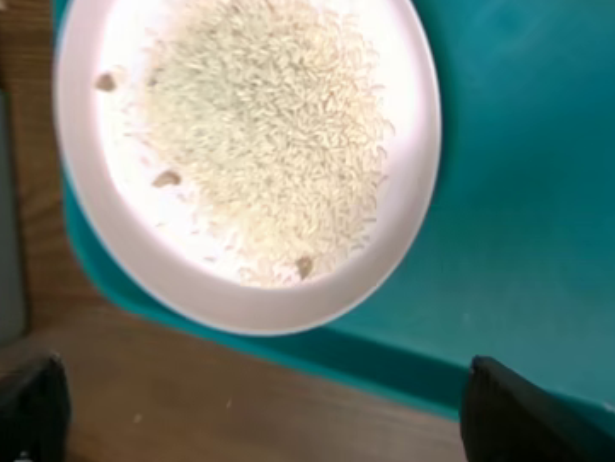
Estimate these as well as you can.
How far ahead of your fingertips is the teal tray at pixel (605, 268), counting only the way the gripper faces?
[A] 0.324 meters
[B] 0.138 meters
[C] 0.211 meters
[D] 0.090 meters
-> [D] 0.090 meters
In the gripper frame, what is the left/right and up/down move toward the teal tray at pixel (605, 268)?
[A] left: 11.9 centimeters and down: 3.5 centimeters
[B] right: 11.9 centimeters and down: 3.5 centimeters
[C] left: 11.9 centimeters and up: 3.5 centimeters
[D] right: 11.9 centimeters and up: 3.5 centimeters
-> [B] right: 11.9 centimeters and down: 3.5 centimeters
